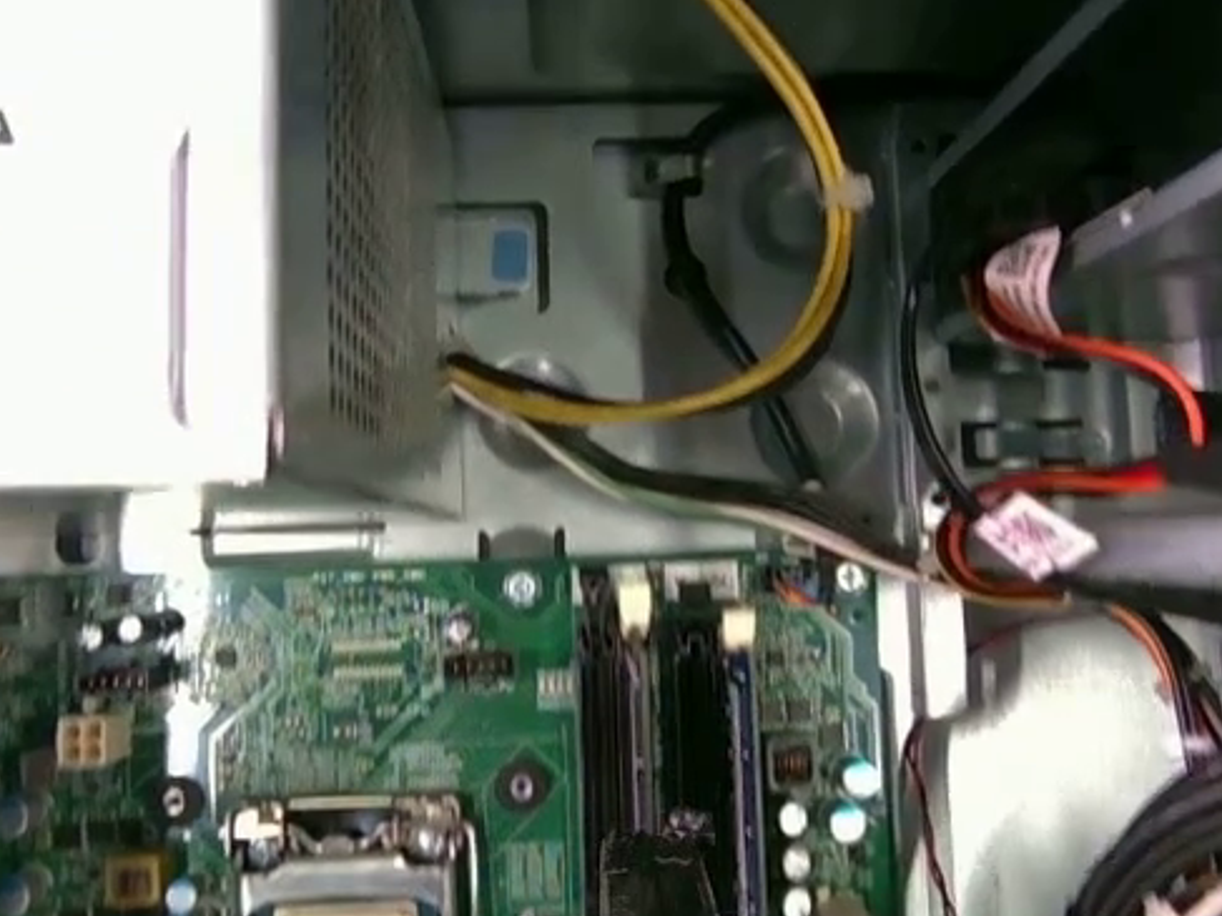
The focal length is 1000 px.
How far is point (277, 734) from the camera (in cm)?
21.6
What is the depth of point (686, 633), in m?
0.211
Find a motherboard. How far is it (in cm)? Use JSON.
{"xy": [111, 811], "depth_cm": 21.3}
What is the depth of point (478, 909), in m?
0.213
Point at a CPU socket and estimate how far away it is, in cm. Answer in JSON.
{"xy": [347, 879], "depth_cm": 20.9}
